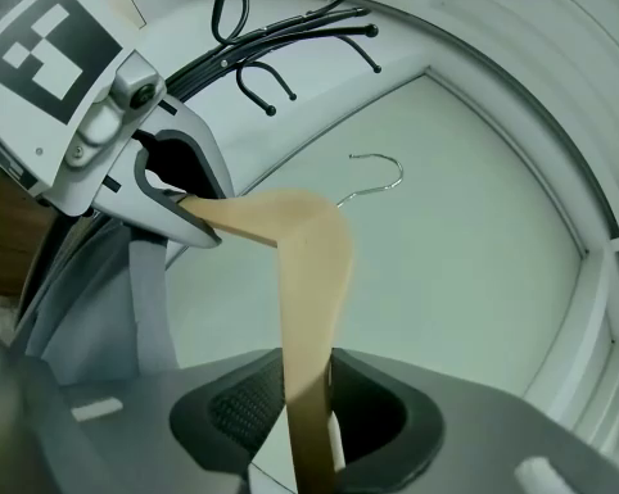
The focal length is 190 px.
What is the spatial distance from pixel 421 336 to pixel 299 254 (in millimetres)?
723

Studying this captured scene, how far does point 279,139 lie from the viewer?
674 millimetres

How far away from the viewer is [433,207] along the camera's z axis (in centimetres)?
69.8

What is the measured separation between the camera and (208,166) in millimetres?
139

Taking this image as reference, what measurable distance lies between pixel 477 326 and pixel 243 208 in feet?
3.034

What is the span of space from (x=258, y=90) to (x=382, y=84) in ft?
2.195

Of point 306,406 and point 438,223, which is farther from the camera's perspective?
point 438,223

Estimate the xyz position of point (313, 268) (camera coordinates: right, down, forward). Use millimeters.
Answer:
(3, 13, 111)

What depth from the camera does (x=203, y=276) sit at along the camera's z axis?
690 millimetres

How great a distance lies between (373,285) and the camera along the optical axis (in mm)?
655

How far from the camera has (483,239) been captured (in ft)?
2.159

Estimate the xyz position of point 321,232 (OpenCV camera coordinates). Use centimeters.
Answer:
(0.7, -0.9, 11.8)

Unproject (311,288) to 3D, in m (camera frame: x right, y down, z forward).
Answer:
(0.001, 0.023, 0.106)

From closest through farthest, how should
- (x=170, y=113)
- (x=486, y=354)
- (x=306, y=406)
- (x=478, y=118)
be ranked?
(x=306, y=406) → (x=170, y=113) → (x=486, y=354) → (x=478, y=118)

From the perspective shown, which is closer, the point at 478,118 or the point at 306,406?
the point at 306,406

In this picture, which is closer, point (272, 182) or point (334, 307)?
point (334, 307)

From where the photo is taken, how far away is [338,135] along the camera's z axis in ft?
2.573

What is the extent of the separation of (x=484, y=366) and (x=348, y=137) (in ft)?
3.800

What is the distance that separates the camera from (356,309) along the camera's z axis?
25.32 inches

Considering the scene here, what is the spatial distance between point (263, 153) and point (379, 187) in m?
0.464

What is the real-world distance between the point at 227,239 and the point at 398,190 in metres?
0.701

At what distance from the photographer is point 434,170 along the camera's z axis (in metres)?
0.730

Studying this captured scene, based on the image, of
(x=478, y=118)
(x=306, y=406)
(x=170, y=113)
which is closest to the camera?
(x=306, y=406)
